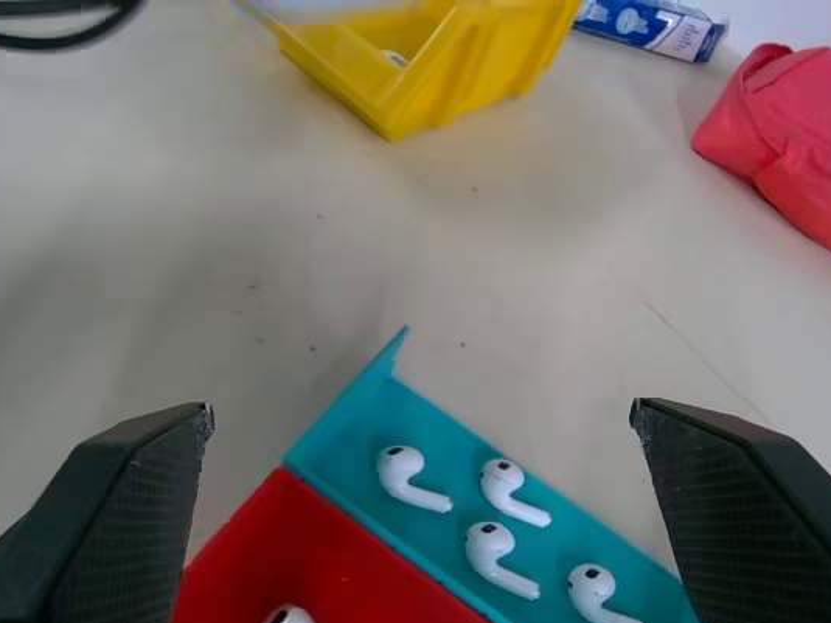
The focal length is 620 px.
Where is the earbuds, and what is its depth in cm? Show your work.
Location: (507, 539)
Edge pixels: (478, 522), (514, 594)
Size in pixels = √((514 - 478)² + (594 - 522)²) = 80 px
Real size ≈ 2.7 cm
Depth = focal length · real size / size in pixels = 620 · 2.7 / 80 = 20.9 cm
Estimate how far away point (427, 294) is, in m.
0.298
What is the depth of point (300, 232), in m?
0.291
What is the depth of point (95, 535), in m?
0.063
